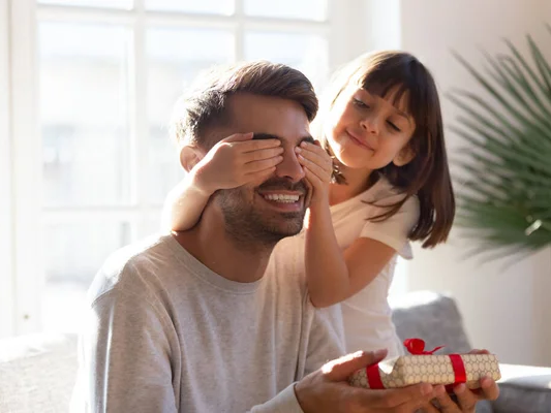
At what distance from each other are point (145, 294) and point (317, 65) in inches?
74.0

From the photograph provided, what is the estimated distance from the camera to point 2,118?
2.74m

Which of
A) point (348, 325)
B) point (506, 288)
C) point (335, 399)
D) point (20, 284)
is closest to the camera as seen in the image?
point (335, 399)

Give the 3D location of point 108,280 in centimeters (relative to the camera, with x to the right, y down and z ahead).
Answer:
(-29, 13, 160)

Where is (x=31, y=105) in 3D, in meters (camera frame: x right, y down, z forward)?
(-0.73, -0.30, 2.77)

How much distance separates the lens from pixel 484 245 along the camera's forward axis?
324cm

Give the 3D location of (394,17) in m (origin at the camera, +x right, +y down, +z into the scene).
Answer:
(0.42, -0.66, 3.24)

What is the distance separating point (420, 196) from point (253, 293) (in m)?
0.68

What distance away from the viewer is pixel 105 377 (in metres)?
1.51

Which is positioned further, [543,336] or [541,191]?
[543,336]

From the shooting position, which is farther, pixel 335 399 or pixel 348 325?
pixel 348 325

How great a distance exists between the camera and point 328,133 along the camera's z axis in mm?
2174

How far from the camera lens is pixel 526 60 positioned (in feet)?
11.6

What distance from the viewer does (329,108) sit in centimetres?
223

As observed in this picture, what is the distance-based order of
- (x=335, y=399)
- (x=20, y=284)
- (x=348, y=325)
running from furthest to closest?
(x=20, y=284), (x=348, y=325), (x=335, y=399)

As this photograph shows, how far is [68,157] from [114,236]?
289mm

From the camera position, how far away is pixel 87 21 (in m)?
2.88

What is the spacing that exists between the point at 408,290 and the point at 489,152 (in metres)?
0.56

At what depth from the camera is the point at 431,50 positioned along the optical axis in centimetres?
331

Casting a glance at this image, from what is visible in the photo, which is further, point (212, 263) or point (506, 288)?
point (506, 288)

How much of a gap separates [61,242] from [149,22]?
76 cm

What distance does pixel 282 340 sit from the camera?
180 cm

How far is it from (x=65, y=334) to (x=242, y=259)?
0.60 metres
